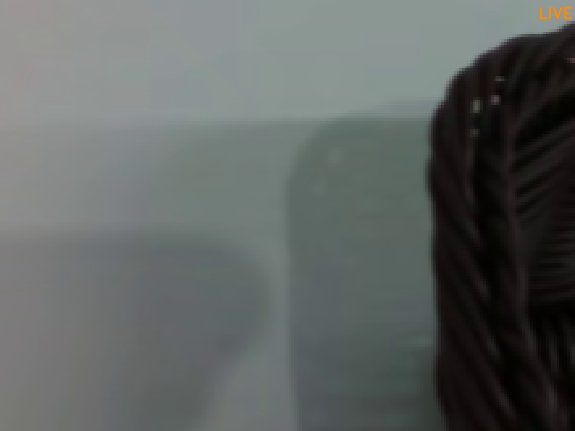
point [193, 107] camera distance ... 29.6 centimeters
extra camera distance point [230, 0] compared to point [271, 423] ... 5.7 centimeters
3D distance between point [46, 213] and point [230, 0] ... 9.1 centimeters
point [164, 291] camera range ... 26.9 centimeters
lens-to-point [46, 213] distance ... 27.2 centimeters
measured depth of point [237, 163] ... 29.1 centimeters
